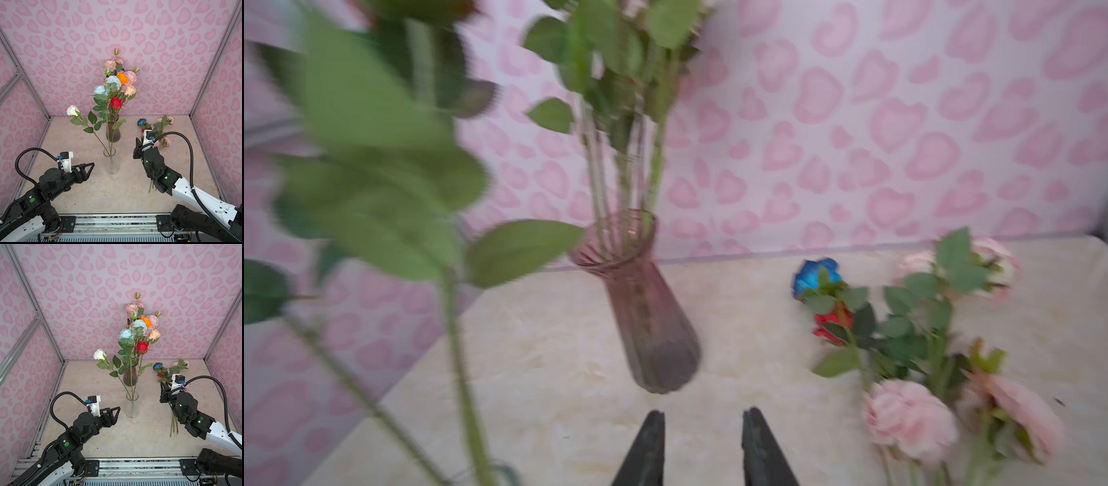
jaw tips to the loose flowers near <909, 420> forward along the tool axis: 12.6 centimeters
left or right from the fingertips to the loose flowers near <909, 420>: Right
